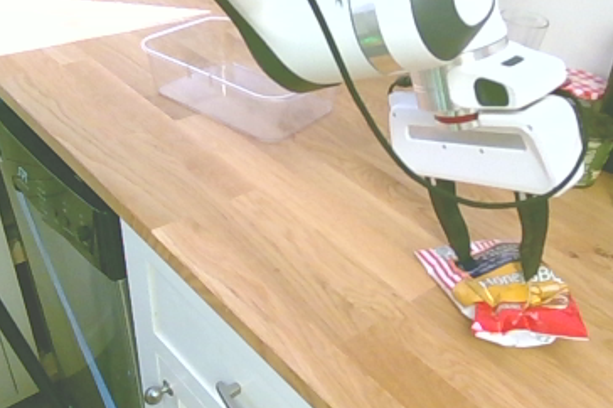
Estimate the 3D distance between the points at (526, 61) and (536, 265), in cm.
19.0
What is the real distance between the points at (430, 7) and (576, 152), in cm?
18.6
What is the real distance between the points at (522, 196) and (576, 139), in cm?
6.7
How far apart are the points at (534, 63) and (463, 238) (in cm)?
20.8
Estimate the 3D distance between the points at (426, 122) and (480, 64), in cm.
9.4
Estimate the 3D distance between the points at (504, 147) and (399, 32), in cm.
16.0
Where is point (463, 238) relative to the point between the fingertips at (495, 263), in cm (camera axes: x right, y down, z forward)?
-2.7, -2.5, 2.4
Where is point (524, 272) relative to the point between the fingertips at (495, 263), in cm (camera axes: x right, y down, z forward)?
1.6, 0.6, -4.3
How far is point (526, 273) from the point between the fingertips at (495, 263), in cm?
4.8
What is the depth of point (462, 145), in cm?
58.6
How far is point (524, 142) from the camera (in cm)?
52.9
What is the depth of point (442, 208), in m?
0.66
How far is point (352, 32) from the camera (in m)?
0.45
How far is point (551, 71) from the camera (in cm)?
51.4
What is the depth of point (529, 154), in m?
0.53
